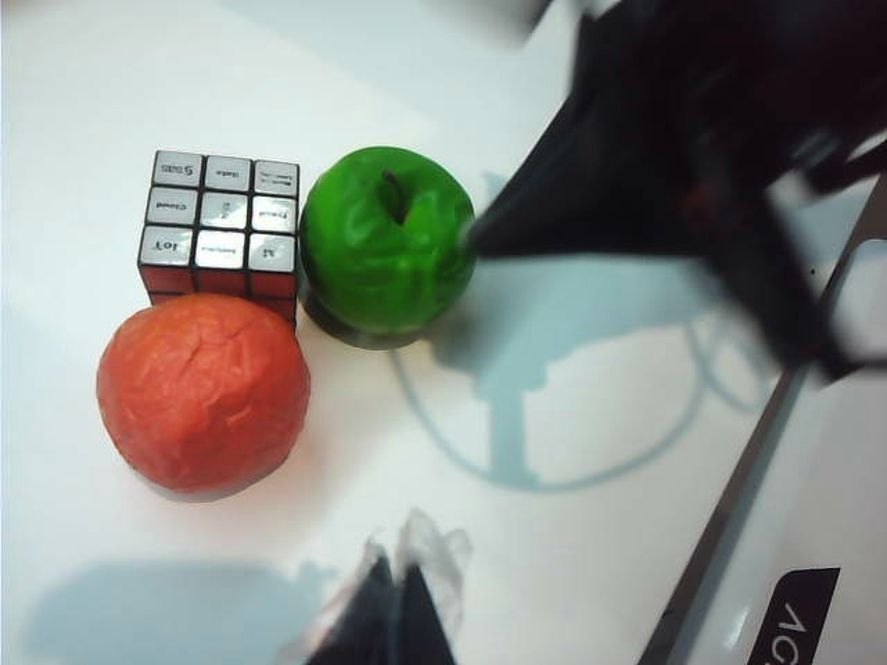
Pick the item nearer the photo's right edge: the orange fruit near <204, 380> or the apple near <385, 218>?
The apple.
Turned a quarter turn clockwise, would the cube near <219, 227> sit above the apple in the picture?
Yes.
Should a hand pushing the cube near <219, 227> toward the gripper rest on its right side, camera's view?
No.
If a rail moved the gripper sideways until it reached the orange fruit near <204, 380>, would it carry the gripper left or right in the camera image?
Left.
